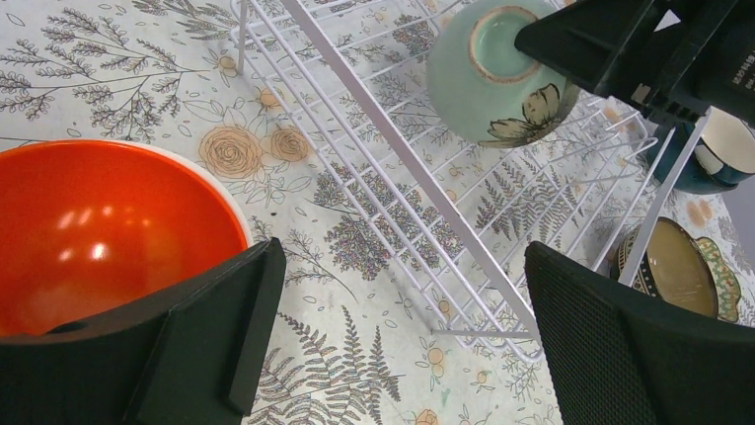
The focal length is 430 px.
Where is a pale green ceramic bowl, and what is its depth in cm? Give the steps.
Location: (502, 99)
Opposite edges: (475, 1), (520, 145)
Size in pixels = sqrt((520 - 475)^2 + (145 - 1)^2) = 151 px
Actual size: about 10.6 cm
Distance = focal length * actual size / size in pixels = 430 * 10.6 / 151 = 30.2 cm
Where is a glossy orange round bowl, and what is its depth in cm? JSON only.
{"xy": [116, 219], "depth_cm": 20.7}
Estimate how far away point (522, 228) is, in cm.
39.8
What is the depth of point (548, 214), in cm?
42.5
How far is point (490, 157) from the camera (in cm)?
41.2
